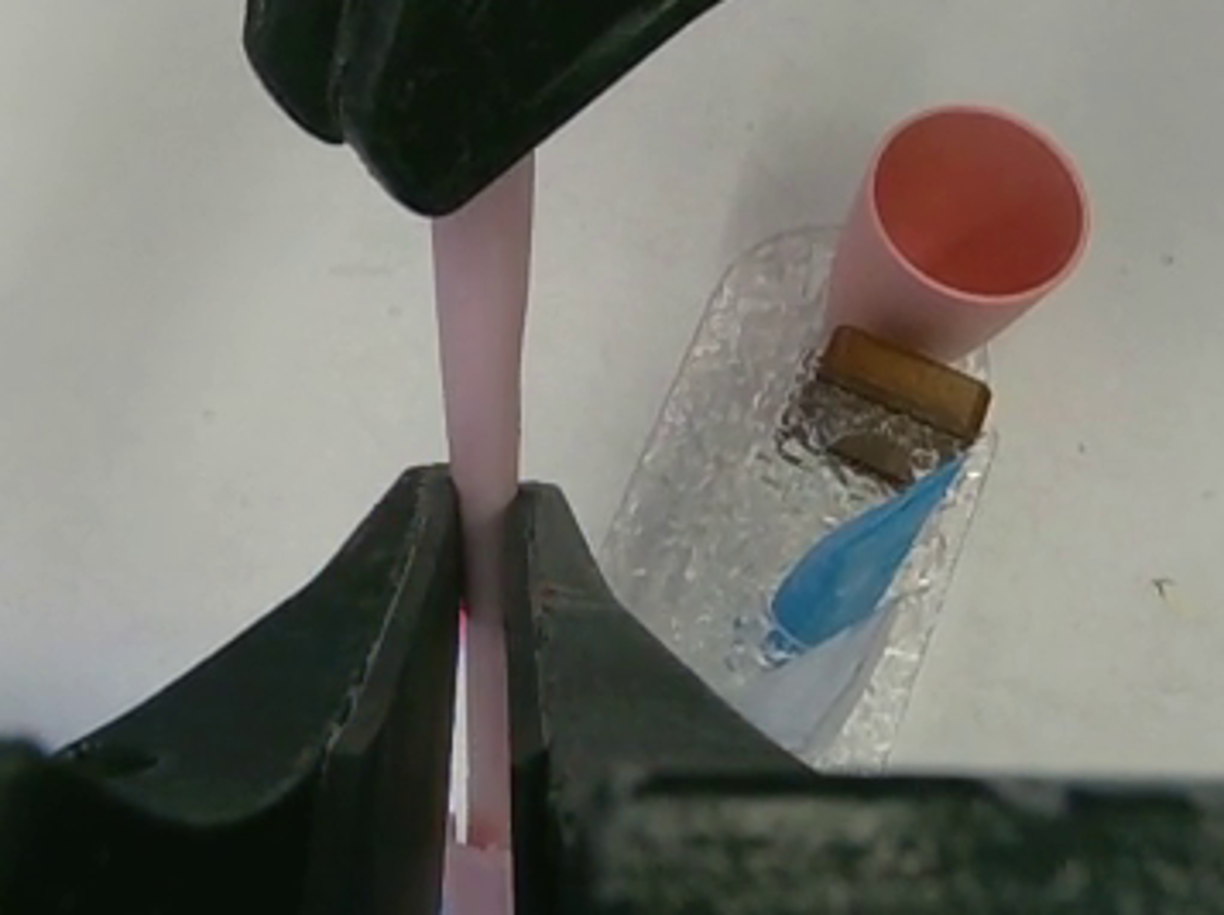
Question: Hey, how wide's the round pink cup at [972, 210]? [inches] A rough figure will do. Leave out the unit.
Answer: 3

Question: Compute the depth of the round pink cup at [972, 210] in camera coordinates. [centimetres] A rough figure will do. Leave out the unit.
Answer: 51

